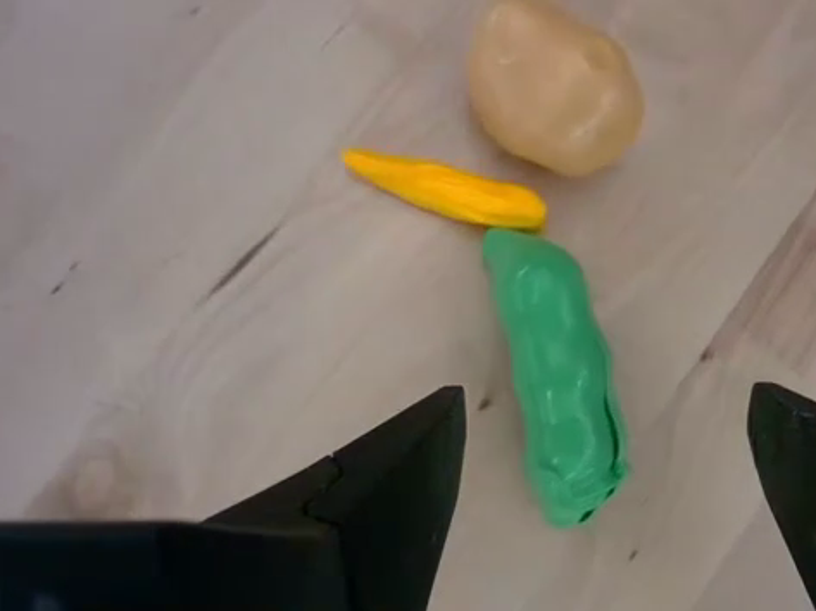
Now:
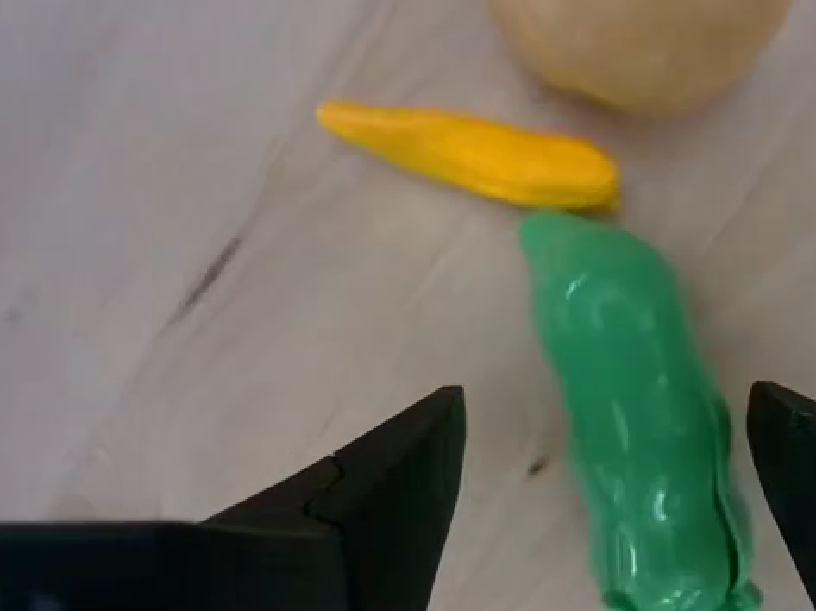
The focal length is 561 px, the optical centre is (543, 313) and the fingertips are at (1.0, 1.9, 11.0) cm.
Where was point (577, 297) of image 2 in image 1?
[524, 278]
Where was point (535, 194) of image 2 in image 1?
[495, 218]
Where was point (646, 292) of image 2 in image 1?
[565, 282]
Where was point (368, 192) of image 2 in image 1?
[372, 211]
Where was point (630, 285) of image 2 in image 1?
[557, 274]
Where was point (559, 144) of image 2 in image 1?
[514, 188]
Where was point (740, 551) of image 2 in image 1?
[620, 439]
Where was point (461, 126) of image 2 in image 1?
[450, 172]
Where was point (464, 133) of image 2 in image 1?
[451, 177]
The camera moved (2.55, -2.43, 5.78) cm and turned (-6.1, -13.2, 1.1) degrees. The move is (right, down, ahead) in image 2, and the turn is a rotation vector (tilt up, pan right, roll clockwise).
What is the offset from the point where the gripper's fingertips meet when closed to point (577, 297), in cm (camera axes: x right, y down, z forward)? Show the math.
Match in image 1: (524, 278)
Lens distortion: small
Without the rotation = (524, 278) rotated by (6.1, 13.2, -1.1) degrees = (654, 215)
Disparity in y = 215 - 297 = -82 px
Pixels from centre = 215 - 313 = -98 px
Depth = (focal length * move down - pixels from centre * move ahead) / disparity = (561 * (-2.43) - (-98) * 5.78) / (-82) = (-1363.23 - (-566.44)) / (-82) = -796.79 / (-82) = 9.7 cm
Right of the camera = (x - centre x) * depth / focal length = (577 - 543) * 9.7 / 561 = 0.6 cm
Down from the camera = (y - centre y) * depth / focal length = (297 - 313) * 9.7 / 561 = -0.3 cm
From the fingertips = (right, down, depth) - fingertips = (0.6, -0.3, 9.7) - (1.0, 1.9, 11.0) = (-0.4, -2.2, -1.3) cm
If I closed now, would that point be between the fingertips? no
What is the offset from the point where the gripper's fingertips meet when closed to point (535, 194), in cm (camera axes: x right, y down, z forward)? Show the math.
Match in image 1: (495, 218)
Lens distortion: small
Without the rotation = (495, 218) rotated by (6.1, 13.2, -1.1) degrees = (623, 154)
Disparity in x = 623 - 535 = 88 px
Pixels from centre = 623 - 543 = 80 px
Depth = (focal length * move right - pixels from centre * move ahead) / disparity = (561 * 2.55 - 80 * 5.78) / 88 = (1430.55 - 462.4) / 88 = 968.15 / 88 = 11.0 cm
Right of the camera = (x - centre x) * depth / focal length = (535 - 543) * 11.0 / 561 = -0.2 cm
Down from the camera = (y - centre y) * depth / focal length = (194 - 313) * 11.0 / 561 = -2.3 cm
From the fingertips = (right, down, depth) - fingertips = (-0.2, -2.3, 11.0) - (1.0, 1.9, 11.0) = (-1.2, -4.2, 0.0) cm
If I closed now, would that point be between the fingertips? no
